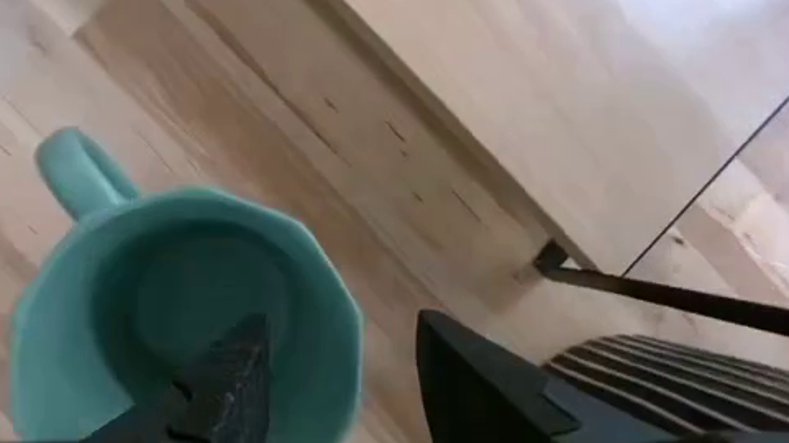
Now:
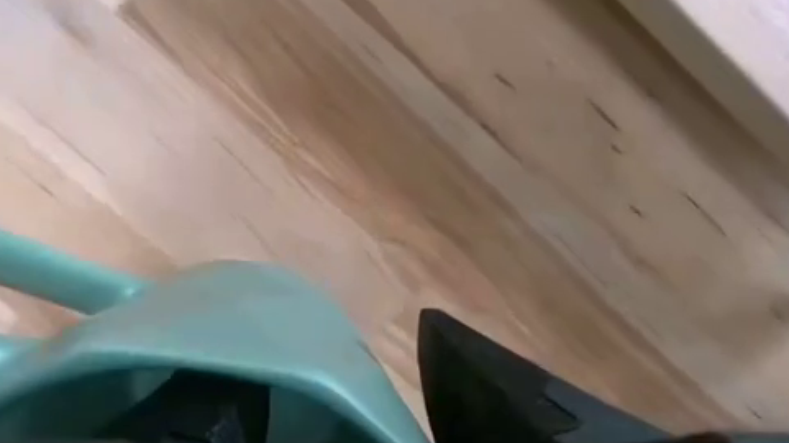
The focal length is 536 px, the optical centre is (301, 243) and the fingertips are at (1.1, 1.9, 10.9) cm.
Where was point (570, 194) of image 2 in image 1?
[373, 181]
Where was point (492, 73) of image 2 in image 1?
[323, 97]
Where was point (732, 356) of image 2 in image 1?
[487, 306]
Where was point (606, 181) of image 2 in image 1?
[397, 174]
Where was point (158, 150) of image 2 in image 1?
[92, 131]
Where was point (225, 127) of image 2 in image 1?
[140, 119]
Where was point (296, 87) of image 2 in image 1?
[191, 97]
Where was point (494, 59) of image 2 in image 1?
[324, 89]
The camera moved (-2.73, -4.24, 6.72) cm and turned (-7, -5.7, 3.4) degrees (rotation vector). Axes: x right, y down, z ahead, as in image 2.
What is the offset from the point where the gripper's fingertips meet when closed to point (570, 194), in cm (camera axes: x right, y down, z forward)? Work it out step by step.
Same point in image 1: (373, 181)
Lens distortion: small
Corrected for the turn = (373, 181) rotated by (7, 5.7, -3.4) degrees = (425, 106)
Parallax in x = 425 - 570 = -145 px
Pixels from centre = 425 - 301 = 124 px
Depth = (focal length * move right - pixels from centre * move ahead) / parallax = (536 * (-2.73) - 124 * 6.72) / (-145) = (-1463.28 - 833.28) / (-145) = -2296.56 / (-145) = 15.8 cm
Right of the camera = (x - centre x) * depth / focal length = (570 - 301) * 15.8 / 536 = 7.9 cm
Down from the camera = (y - centre y) * depth / focal length = (194 - 243) * 15.8 / 536 = -1.4 cm
Offset = (right, down, depth) - fingertips = (7.9, -1.4, 15.8) - (1.1, 1.9, 10.9) = (6.8, -3.3, 4.9) cm
Would the fingertips close on that exact spot? no
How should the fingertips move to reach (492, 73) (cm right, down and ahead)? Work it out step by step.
Same point in image 1: (323, 97)
Lens distortion: small
Corrected for the turn = (323, 97) rotated by (7, 5.7, -3.4) degrees = (368, 19)
Parallax in x = 368 - 492 = -124 px
Pixels from centre = 368 - 301 = 67 px
Depth = (focal length * move right - pixels from centre * move ahead) / parallax = (536 * (-2.73) - 67 * 6.72) / (-124) = (-1463.28 - 450.24) / (-124) = -1913.52 / (-124) = 15.4 cm
Right of the camera = (x - centre x) * depth / focal length = (492 - 301) * 15.4 / 536 = 5.5 cm
Down from the camera = (y - centre y) * depth / focal length = (73 - 243) * 15.4 / 536 = -4.9 cm
Offset = (right, down, depth) - fingertips = (5.5, -4.9, 15.4) - (1.1, 1.9, 10.9) = (4.4, -6.8, 4.5) cm
Would the fingertips close on that exact spot? no
